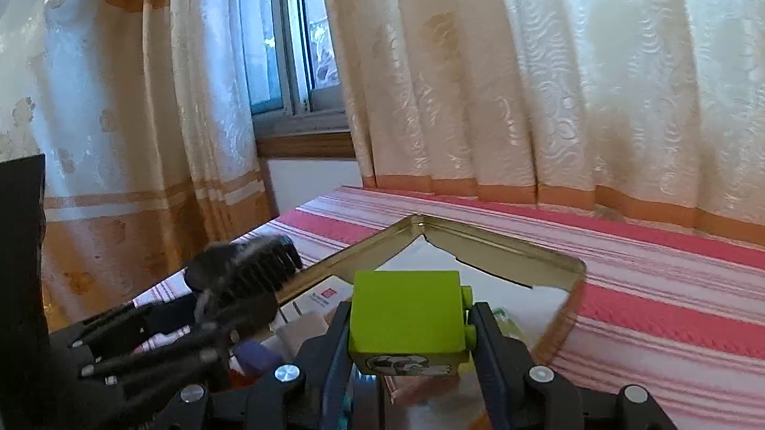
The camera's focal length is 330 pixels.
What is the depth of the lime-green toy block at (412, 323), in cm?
10.8
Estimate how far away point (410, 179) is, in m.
0.576
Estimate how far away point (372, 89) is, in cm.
52.5
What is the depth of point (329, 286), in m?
0.281
